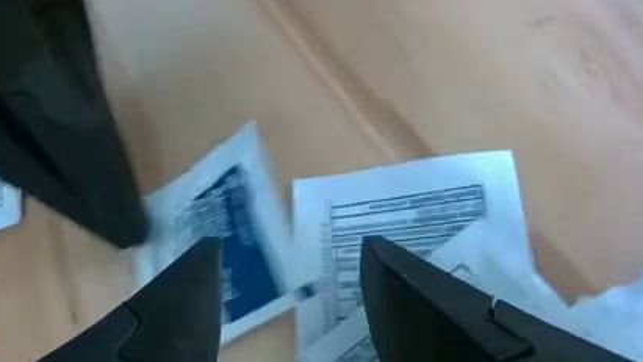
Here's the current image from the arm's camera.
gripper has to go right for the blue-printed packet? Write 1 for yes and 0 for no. 0
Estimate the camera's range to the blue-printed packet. About 5 inches.
